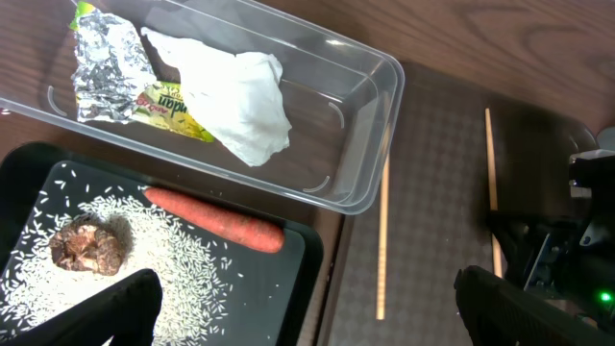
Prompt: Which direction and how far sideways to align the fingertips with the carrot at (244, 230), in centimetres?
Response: left: 5.9

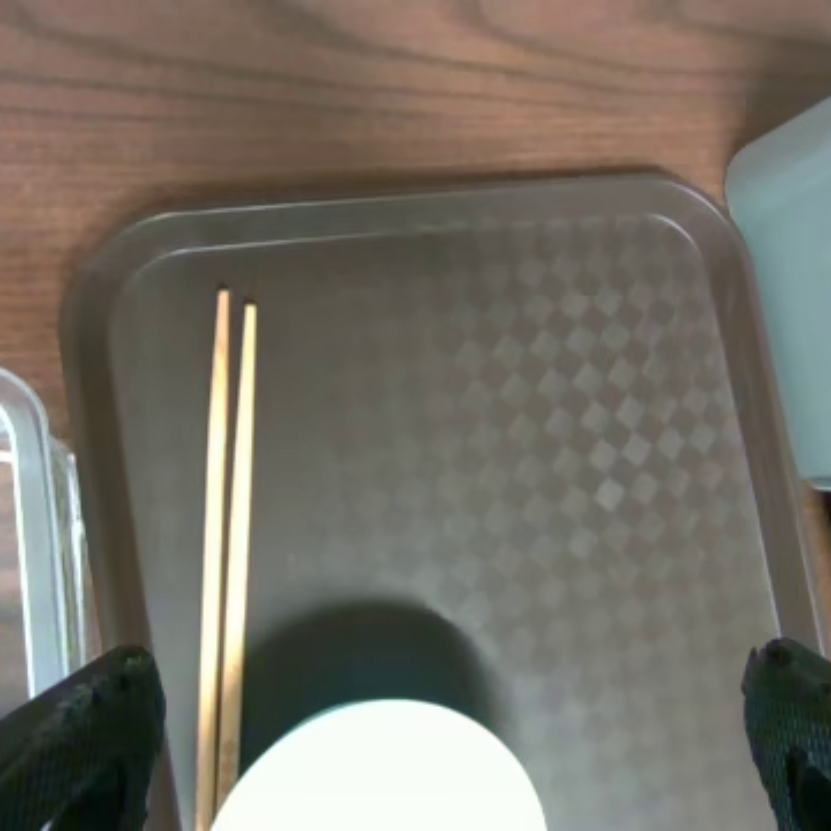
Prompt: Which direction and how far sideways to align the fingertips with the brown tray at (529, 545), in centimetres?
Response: right: 3.3

